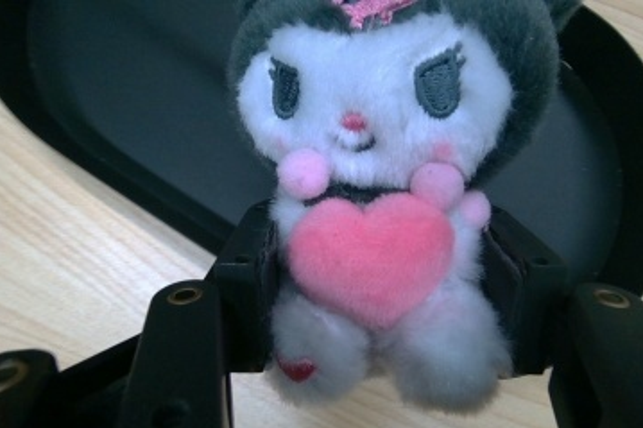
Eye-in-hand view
Question: Hey, how wide's the fat pink felt heart?
Answer: Somewhere near 1.0 in.

Question: Let me know the depth of the small plush toy.
Answer: It's about 2.3 in away.

